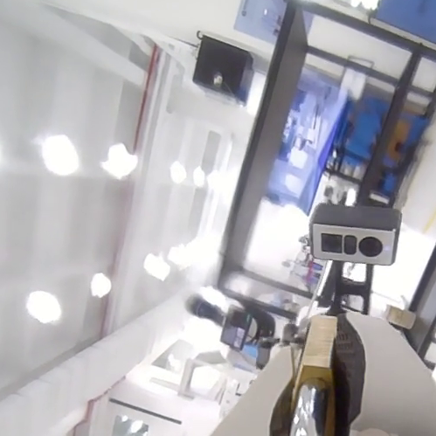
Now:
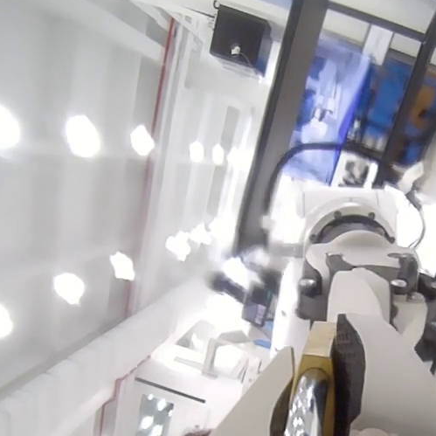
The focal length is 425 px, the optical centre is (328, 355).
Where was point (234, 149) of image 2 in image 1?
[215, 172]
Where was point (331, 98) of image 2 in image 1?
[311, 128]
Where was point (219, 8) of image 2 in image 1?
[203, 38]
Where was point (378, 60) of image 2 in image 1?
[356, 95]
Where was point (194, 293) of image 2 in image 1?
[172, 313]
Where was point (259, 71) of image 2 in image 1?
[241, 99]
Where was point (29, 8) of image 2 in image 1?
[12, 30]
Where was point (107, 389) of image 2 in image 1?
[80, 410]
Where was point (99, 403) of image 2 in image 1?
[70, 424]
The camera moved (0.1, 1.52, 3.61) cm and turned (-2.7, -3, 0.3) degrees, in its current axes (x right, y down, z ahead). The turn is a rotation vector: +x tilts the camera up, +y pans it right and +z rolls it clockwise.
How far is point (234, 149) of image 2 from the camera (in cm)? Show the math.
Same point in image 1: (215, 172)
Lens distortion: small
Corrected for the turn = (215, 172) rotated by (2.7, 3, -0.3) degrees = (235, 151)
Parallax in y = 151 - 149 = 2 px, too small to triangulate
Depth ≈ 537.8 cm
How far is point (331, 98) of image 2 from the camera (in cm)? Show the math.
Same point in image 1: (311, 128)
Lens distortion: too large to triangulate
Depth ≈ 371.9 cm
